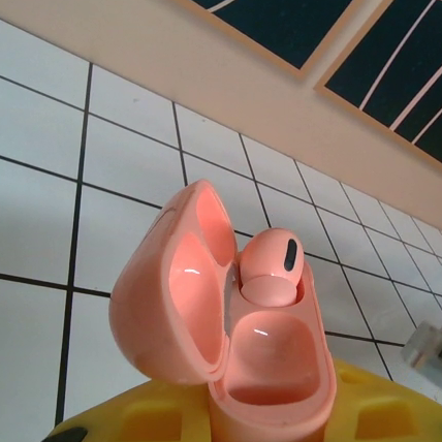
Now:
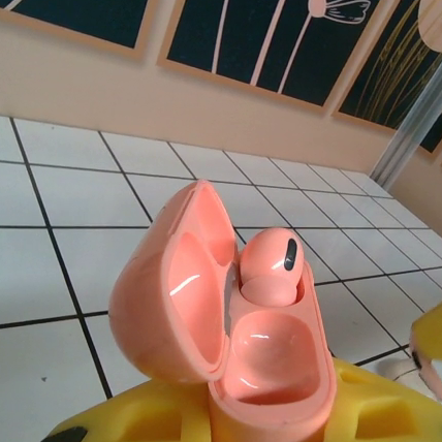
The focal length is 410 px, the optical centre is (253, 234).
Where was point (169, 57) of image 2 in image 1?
[327, 85]
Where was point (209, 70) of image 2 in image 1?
[357, 106]
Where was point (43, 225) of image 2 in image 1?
hidden
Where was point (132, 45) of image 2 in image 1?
[299, 67]
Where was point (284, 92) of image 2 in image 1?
[417, 144]
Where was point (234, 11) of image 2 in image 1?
[402, 59]
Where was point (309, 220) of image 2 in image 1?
[406, 276]
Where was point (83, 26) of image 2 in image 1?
[264, 39]
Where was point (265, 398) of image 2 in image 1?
moved
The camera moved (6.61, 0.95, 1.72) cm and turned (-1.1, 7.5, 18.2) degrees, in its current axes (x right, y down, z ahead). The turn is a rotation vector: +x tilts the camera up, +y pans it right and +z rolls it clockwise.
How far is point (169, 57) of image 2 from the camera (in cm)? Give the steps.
Same point in image 1: (327, 85)
Lens distortion: small
With the camera's turn undone = (327, 85) rotated by (1.1, -7.5, -18.2) degrees = (223, 70)
Shift in x = 223 - 169 = 54 px
Pixels from centre = 223 - 253 = -30 px
Depth = (focal length · move right - pixels from centre · move ahead) / shift = (410 · 6.61 - (-30) · 1.72) / 54 = (2710.1 - (-51.6)) / 54 = 2761.7 / 54 = 51.1 cm
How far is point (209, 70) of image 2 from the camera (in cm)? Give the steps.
Same point in image 1: (357, 106)
Lens distortion: small
With the camera's turn undone = (357, 106) rotated by (1.1, -7.5, -18.2) degrees = (257, 82)
Shift in x = 257 - 209 = 48 px
Pixels from centre = 257 - 253 = 4 px
Depth = (focal length · move right - pixels from centre · move ahead) / shift = (410 · 6.61 - 4 · 1.72) / 48 = (2710.1 - 6.88) / 48 = 2703.22 / 48 = 56.3 cm
